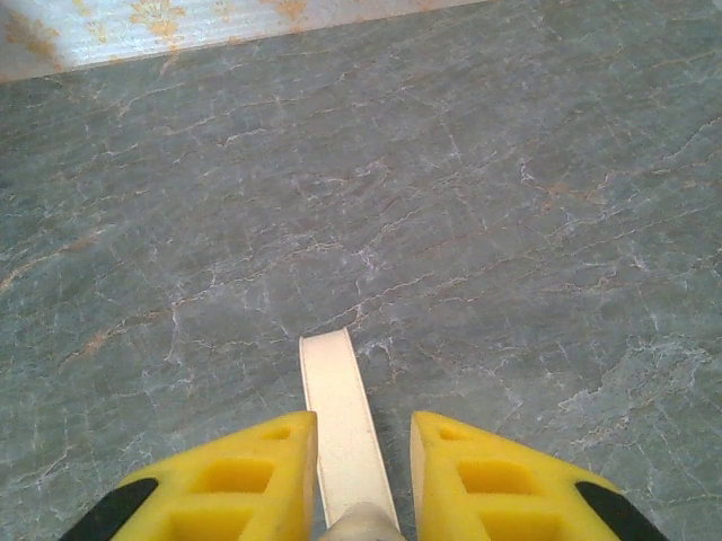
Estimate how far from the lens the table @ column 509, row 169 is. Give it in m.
About 0.351 meters
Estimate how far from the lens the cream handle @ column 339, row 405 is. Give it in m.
About 0.166 meters
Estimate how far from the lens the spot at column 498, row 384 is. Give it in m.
About 0.270 meters
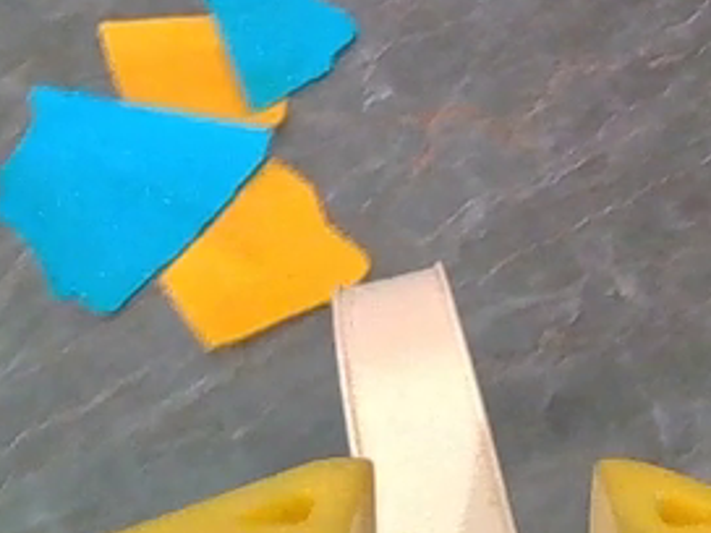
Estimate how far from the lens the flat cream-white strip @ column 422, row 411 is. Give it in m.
About 0.170 meters
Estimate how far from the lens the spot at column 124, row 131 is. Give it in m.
About 0.332 meters
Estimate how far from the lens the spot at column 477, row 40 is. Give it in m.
About 0.344 meters
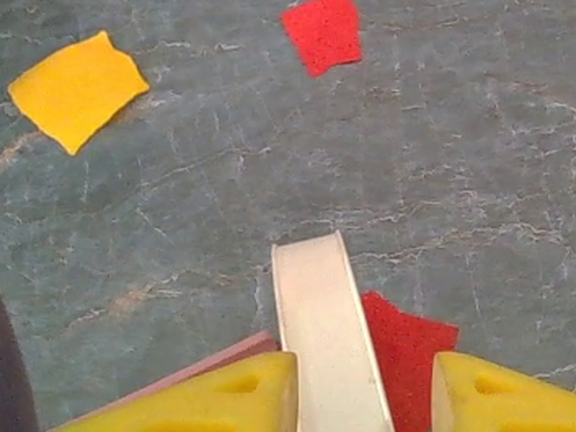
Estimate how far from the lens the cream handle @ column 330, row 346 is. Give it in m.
About 0.167 meters
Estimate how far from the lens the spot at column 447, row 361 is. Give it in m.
About 0.088 meters
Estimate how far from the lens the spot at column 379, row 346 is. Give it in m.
About 0.264 meters
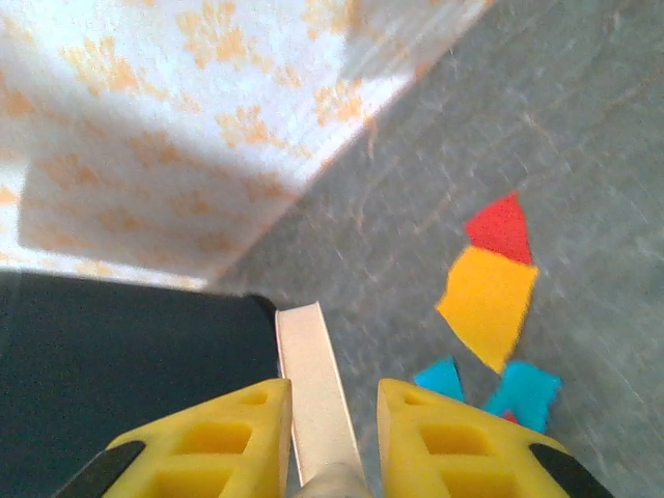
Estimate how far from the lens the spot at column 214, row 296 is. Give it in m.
About 0.453 meters
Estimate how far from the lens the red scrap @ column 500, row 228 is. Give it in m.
About 0.263 meters
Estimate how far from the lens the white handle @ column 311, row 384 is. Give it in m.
About 0.158 meters
